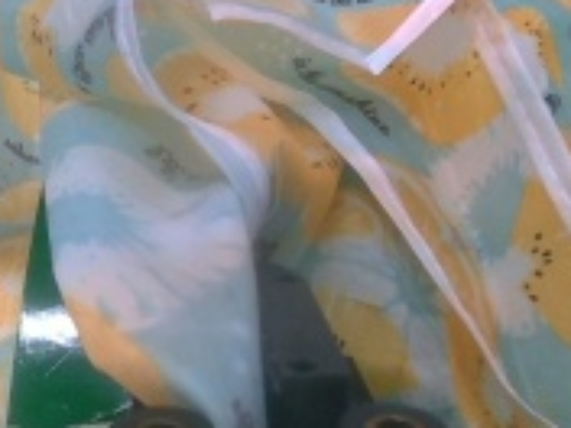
nearer the camera, the point at (193, 390) or the point at (199, 209):
the point at (193, 390)
camera-to-point at (1, 380) distance:
0.215 metres
front-most of the point at (199, 192), the point at (540, 342):
the point at (199, 192)
d(the point at (199, 192), the point at (540, 342)):
0.129 metres
the point at (108, 400) range from camera:
0.113 metres
lens-to-point at (121, 209) distance:
0.102 metres
